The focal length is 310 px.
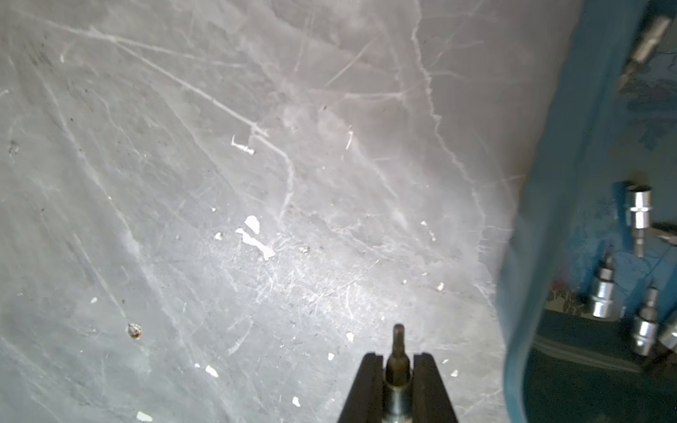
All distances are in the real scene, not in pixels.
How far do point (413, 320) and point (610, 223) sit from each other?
4.47 inches

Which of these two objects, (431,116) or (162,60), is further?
(162,60)

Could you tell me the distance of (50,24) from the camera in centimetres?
18.0

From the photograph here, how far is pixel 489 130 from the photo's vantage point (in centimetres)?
14.5

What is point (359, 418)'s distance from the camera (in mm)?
71

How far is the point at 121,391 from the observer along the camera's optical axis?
0.771 feet

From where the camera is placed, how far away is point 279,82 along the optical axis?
0.162 meters

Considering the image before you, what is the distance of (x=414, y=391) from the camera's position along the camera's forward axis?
78 millimetres

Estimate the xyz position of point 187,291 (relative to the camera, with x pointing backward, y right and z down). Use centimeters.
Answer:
(-20.5, -8.5, 4.2)

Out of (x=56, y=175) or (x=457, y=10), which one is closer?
(x=457, y=10)

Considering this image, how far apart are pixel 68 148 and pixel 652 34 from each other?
29.6 cm

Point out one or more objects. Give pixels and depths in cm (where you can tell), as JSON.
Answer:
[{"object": "desktop", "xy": [176, 152], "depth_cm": 18.4}, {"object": "storage box", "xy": [536, 248]}]

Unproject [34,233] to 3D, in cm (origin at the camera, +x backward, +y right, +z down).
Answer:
(-21.6, -17.1, 1.0)

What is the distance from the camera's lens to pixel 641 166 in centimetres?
12.9

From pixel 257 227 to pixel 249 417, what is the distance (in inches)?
4.68

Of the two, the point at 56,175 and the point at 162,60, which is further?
the point at 56,175

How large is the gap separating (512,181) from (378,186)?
0.227 ft

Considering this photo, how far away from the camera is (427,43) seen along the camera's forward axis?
0.142m
